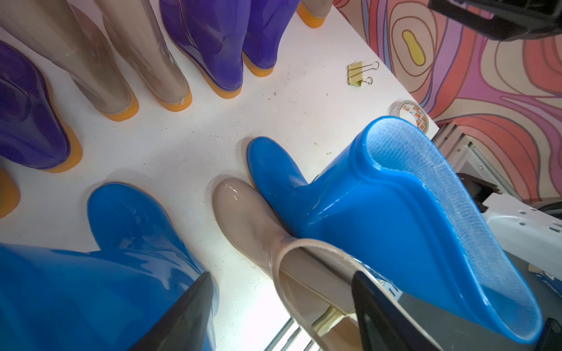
**Is the gripper to the left of the blue boot at <397, 200> in the image? Return a boolean.**
true

**Is the gripper to the left of the purple boot at <49, 156> in the image? Return a boolean.**
false

**Is the gripper to the left of the glossy beige rubber boot at <49, 26> in the image? Return a boolean.**
false

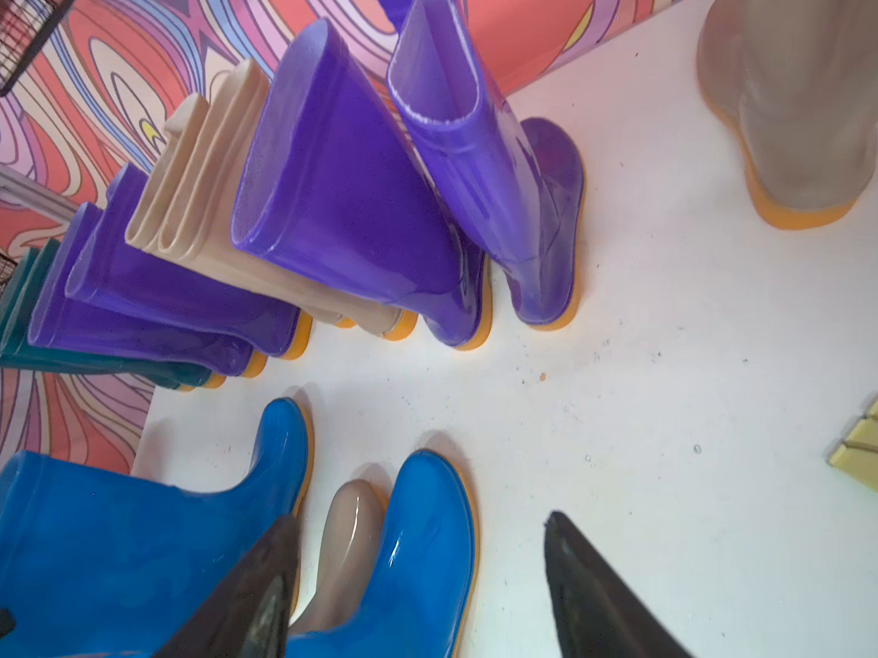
**Is the gripper to the left of the end purple boot at <118, 279> in the image? Return a boolean.**
false

